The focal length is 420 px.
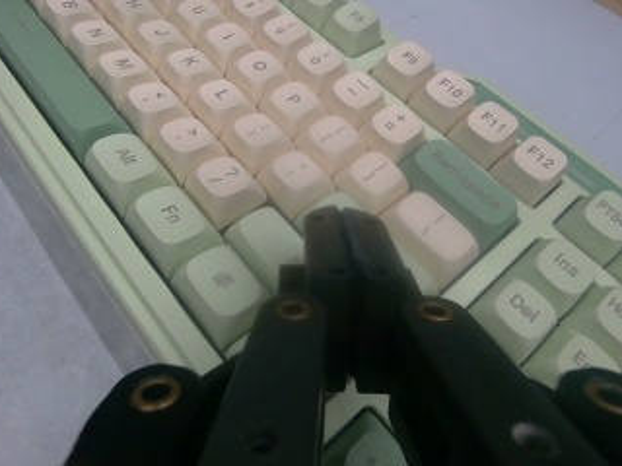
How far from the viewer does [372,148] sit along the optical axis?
137 mm

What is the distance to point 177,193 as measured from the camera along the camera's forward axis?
0.11m

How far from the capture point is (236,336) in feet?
0.33

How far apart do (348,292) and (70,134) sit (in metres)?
0.10

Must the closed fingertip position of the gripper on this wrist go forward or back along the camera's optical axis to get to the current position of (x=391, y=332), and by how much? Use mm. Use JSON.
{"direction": "back", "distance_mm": 38}

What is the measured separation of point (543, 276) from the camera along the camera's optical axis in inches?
4.53

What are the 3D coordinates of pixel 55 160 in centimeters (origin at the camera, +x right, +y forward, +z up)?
(-7.4, 12.1, 2.1)

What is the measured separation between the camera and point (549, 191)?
0.14 meters

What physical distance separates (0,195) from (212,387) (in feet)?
0.39

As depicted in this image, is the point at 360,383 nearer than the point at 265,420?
No

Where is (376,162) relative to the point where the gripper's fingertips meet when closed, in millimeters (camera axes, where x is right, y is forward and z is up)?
(13, 17, 28)

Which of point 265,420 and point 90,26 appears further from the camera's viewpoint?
point 90,26

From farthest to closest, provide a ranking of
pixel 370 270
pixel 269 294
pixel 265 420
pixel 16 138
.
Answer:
pixel 16 138 > pixel 269 294 > pixel 370 270 > pixel 265 420

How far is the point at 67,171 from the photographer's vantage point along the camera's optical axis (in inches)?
4.71

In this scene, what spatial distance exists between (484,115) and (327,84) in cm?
5.4

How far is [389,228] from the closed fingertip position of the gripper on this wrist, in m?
0.02

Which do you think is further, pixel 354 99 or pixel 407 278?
pixel 354 99

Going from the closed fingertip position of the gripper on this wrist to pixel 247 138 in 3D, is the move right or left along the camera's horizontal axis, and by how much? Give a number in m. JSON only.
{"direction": "left", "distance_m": 0.026}

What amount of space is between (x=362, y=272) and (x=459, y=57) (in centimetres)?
20.0

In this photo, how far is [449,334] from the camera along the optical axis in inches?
2.56

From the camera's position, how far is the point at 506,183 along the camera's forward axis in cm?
13.7

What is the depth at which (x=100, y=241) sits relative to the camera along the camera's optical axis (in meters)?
0.11

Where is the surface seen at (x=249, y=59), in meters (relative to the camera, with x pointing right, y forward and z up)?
(-0.021, 0.146, 0.060)

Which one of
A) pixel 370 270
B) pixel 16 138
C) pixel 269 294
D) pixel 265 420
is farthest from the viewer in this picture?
pixel 16 138

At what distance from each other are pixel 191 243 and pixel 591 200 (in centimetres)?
11.8

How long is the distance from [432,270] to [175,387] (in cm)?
7.8

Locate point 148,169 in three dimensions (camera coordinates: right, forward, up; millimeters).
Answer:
(-45, 116, 17)
